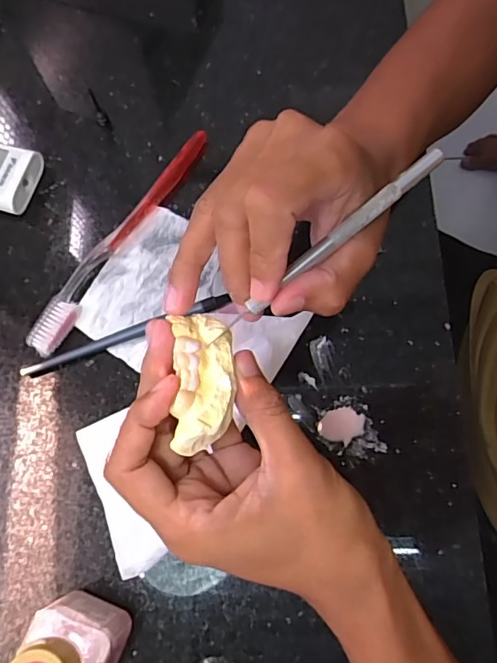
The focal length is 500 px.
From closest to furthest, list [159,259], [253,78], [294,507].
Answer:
[294,507] → [159,259] → [253,78]

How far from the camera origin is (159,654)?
273 mm

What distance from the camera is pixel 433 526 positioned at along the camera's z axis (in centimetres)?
28.7

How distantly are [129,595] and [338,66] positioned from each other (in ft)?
1.290

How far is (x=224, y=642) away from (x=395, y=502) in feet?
0.406

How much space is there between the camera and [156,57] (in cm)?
38.5

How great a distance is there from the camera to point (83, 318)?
327 millimetres

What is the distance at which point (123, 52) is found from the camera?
15.28 inches

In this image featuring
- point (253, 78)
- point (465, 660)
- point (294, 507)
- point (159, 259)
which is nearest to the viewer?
point (294, 507)

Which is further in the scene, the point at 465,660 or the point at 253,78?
the point at 253,78

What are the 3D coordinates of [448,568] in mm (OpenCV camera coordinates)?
(113, 134, 281)

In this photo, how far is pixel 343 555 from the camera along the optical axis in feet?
0.675

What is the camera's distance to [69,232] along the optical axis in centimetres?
34.6

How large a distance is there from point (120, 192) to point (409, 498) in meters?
0.281

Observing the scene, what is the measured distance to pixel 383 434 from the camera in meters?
0.304

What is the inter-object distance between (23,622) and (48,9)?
44.3 cm

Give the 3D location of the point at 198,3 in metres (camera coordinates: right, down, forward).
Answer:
(-0.040, -0.266, 0.402)

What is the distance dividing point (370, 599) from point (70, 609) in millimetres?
149

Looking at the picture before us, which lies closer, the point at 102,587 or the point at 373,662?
the point at 373,662

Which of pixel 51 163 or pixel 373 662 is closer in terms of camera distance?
pixel 373 662

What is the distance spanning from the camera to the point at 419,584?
0.904 feet

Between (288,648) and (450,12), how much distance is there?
40.2 cm

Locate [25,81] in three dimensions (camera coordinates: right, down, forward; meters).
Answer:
(-0.172, -0.192, 0.382)
